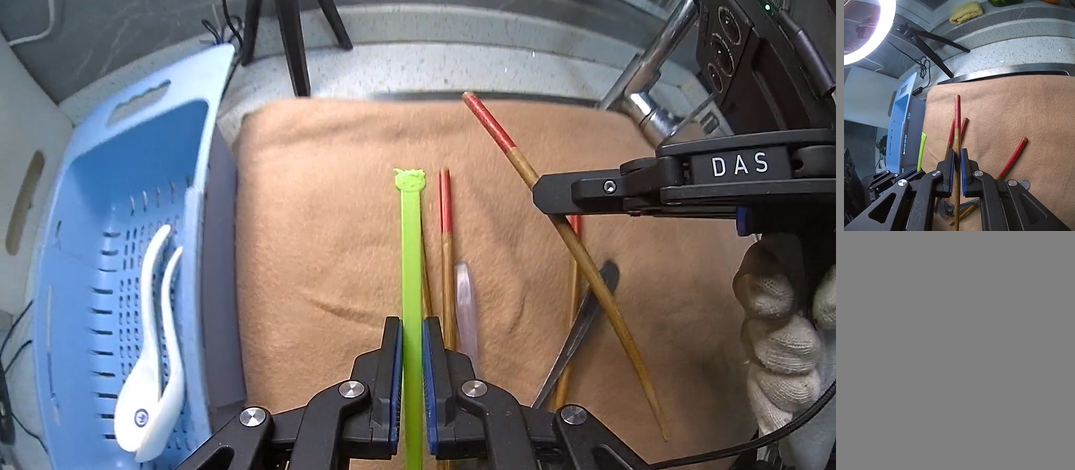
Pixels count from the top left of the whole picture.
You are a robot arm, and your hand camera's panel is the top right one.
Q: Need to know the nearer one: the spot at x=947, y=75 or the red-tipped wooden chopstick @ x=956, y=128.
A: Should be the red-tipped wooden chopstick @ x=956, y=128.
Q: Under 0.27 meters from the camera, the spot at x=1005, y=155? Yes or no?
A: yes
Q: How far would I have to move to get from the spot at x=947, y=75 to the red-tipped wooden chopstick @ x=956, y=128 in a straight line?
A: Somewhere around 239 millimeters.
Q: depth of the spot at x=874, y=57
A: Looks like 320 millimeters.
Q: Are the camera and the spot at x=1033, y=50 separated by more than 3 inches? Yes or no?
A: yes
